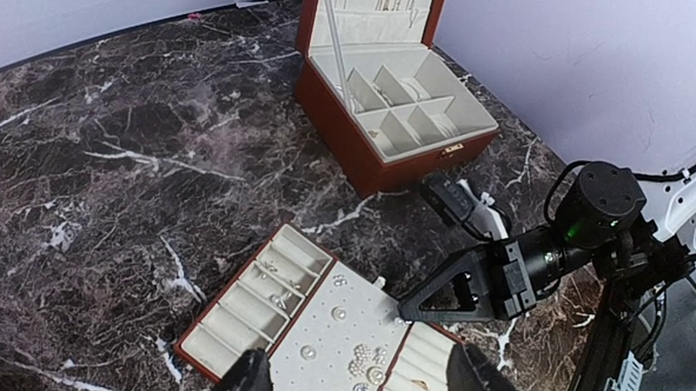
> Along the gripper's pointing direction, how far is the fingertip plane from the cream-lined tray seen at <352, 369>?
Approx. 135 mm.
